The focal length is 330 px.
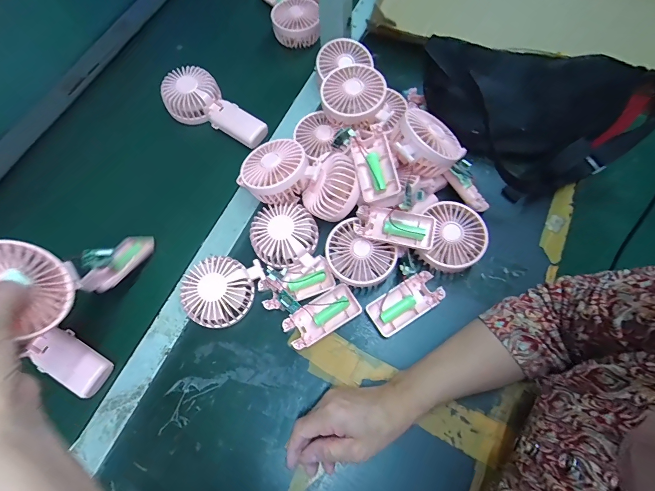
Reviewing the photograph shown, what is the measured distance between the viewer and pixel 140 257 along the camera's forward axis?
1.428 feet

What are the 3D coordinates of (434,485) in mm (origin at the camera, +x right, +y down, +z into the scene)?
(113, 253, 349)

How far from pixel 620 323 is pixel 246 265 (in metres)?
0.385

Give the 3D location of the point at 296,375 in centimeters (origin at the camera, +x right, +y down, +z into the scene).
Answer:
(-3.7, 15.6, 39.7)

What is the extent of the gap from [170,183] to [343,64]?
1.109ft

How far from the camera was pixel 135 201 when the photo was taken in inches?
21.57

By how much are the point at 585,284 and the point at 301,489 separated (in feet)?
1.175

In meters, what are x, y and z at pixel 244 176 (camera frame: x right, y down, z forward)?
(-0.106, -0.089, 0.425)

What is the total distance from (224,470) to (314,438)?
12.0 cm

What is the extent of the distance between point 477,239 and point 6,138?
2.487 feet

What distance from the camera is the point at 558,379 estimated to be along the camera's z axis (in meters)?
0.296

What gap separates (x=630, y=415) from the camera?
22.9cm

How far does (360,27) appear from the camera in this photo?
23.61 inches

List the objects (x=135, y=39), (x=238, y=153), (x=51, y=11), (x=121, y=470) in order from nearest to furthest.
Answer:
(x=121, y=470) < (x=238, y=153) < (x=135, y=39) < (x=51, y=11)

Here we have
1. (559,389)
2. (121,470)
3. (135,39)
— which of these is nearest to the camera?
(559,389)

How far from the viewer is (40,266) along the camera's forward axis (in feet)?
0.991

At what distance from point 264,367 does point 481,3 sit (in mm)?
969

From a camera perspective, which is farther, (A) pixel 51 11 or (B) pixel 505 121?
(A) pixel 51 11

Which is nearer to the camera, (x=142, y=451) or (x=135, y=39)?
(x=142, y=451)

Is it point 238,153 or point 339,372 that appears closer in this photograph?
point 339,372

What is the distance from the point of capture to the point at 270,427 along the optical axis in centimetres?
37.8

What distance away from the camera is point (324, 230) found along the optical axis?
0.441m

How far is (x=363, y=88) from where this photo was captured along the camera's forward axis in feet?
1.443
